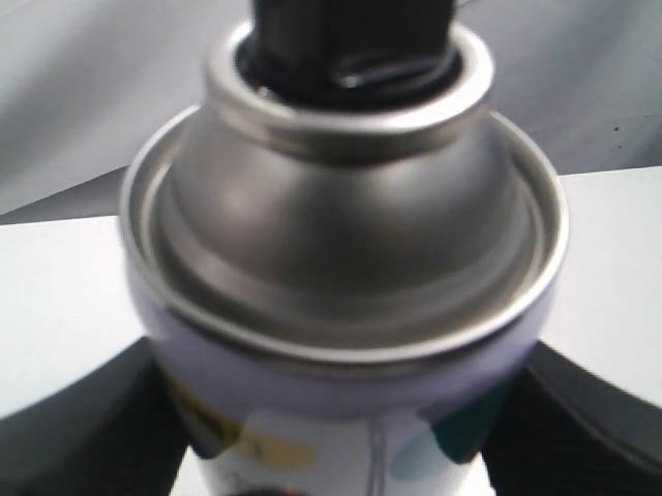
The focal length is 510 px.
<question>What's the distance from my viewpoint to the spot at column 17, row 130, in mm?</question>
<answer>Approximately 567 mm.</answer>
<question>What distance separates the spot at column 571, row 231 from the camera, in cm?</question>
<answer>The spot at column 571, row 231 sits about 39.7 cm away.</answer>
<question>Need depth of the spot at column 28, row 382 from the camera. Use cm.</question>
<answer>Close to 25.9 cm.</answer>
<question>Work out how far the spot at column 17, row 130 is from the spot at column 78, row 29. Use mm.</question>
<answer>Somewhere around 136 mm.</answer>
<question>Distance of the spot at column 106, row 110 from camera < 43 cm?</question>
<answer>no</answer>
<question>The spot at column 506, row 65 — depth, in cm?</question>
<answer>It's 72.7 cm away.</answer>
